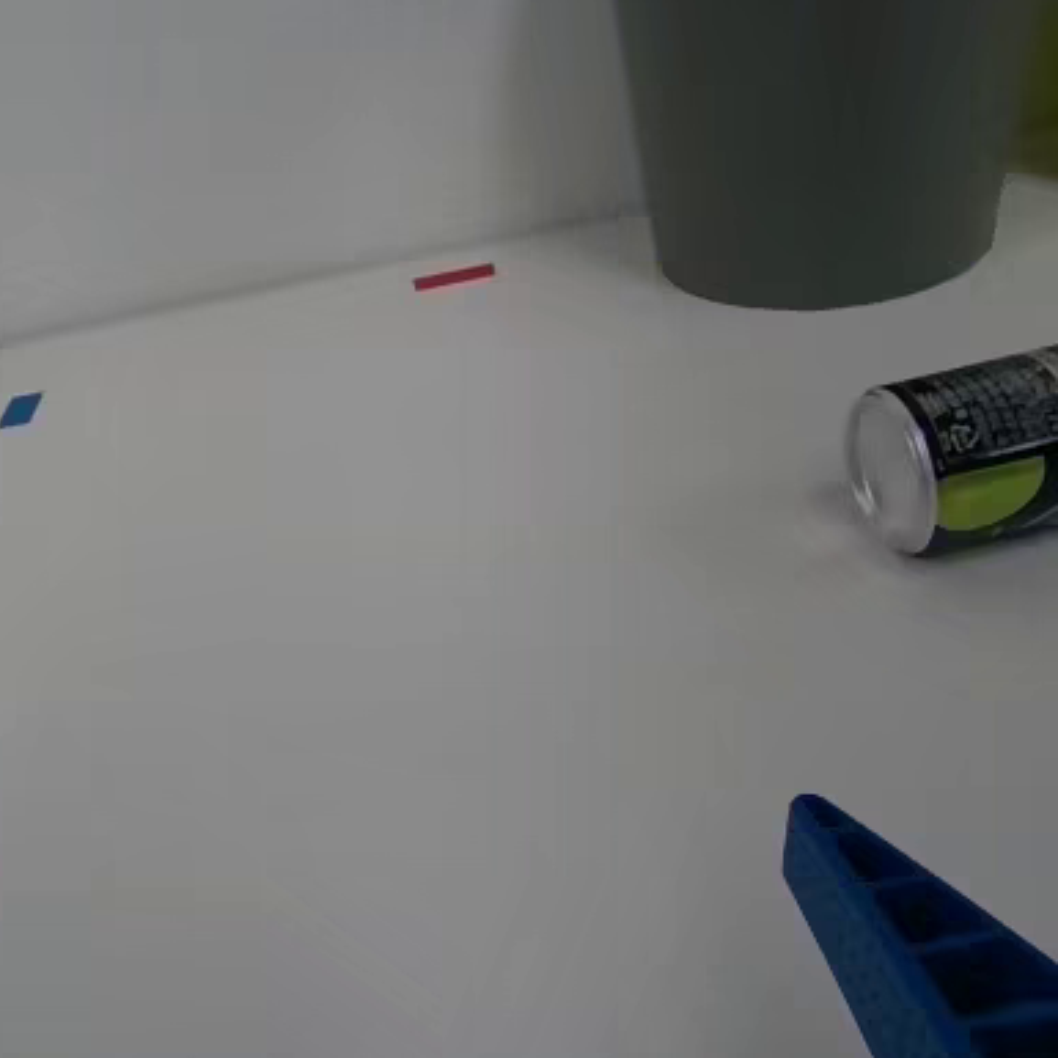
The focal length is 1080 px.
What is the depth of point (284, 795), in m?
0.302
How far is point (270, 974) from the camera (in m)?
0.251
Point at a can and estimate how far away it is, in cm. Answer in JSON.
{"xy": [965, 463], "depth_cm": 30.8}
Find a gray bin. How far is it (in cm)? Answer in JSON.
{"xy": [825, 1], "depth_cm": 40.6}
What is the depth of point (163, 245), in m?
0.633
